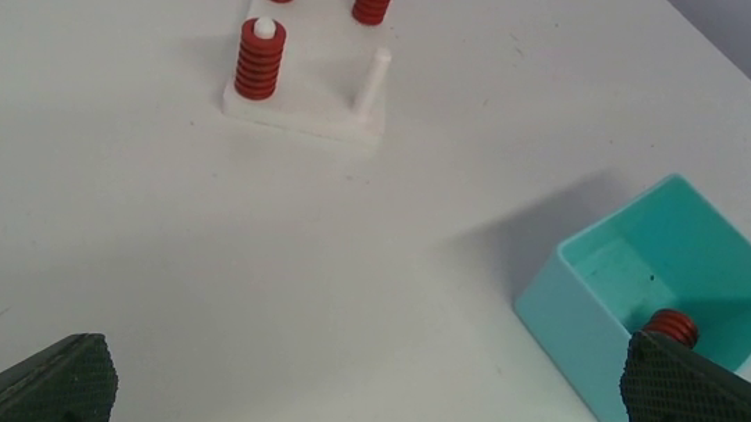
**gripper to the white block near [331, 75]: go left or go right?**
Left

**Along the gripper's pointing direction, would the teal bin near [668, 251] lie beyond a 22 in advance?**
No

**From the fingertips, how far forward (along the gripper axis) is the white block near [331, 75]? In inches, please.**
13.6 in

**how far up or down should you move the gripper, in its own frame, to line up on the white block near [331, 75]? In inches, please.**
Down by 1.6 in

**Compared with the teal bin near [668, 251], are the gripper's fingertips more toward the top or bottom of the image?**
Bottom

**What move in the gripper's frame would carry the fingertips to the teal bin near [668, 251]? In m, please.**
Right by 0.224 m / down by 0.148 m / forward by 0.260 m

